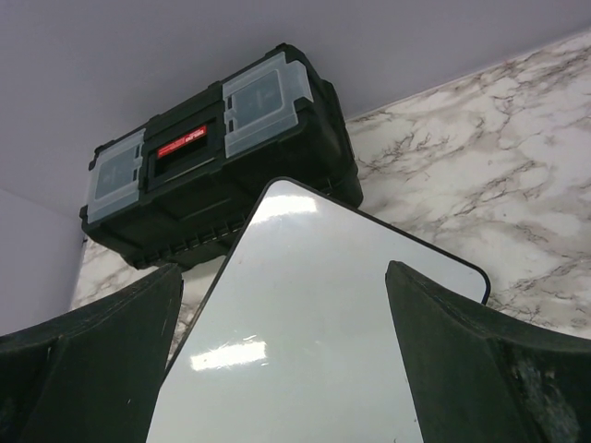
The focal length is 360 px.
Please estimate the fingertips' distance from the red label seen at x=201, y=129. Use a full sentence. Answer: The red label seen at x=201, y=129 lies roughly 41.1cm from the fingertips.
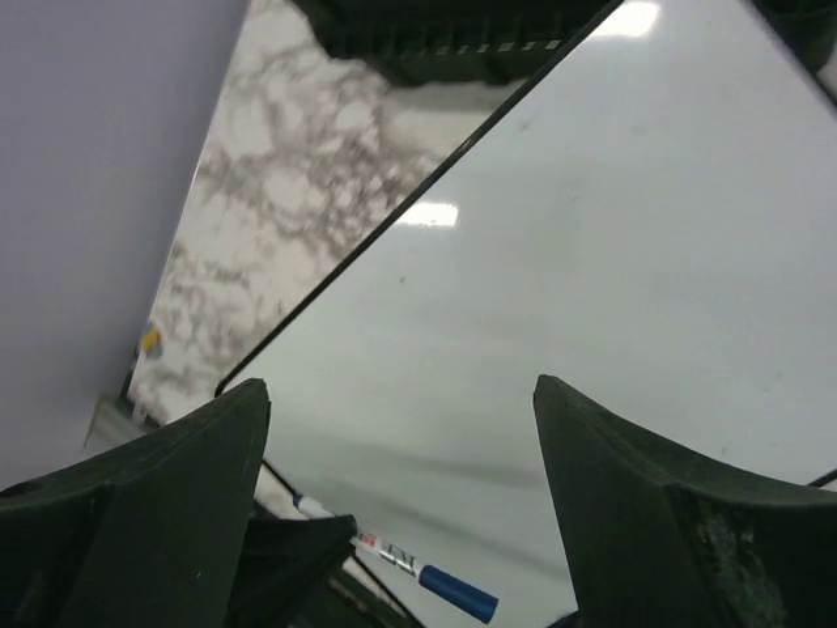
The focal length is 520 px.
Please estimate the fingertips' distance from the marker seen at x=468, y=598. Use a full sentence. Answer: The marker seen at x=468, y=598 lies roughly 15.0cm from the fingertips.
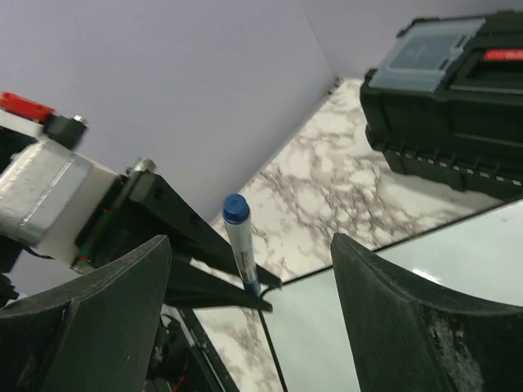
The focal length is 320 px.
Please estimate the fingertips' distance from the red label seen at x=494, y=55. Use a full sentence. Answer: The red label seen at x=494, y=55 lies roughly 43.6cm from the fingertips.
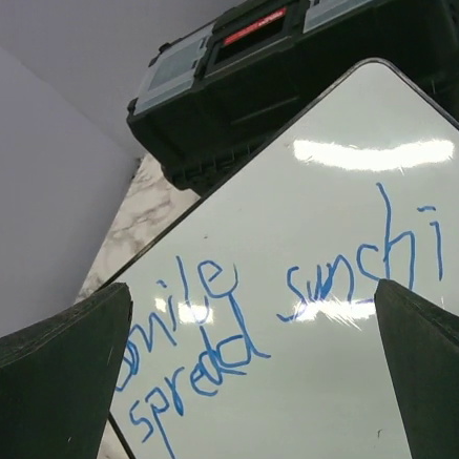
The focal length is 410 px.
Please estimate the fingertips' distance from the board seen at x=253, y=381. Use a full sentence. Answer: The board seen at x=253, y=381 lies roughly 23.5cm from the fingertips.
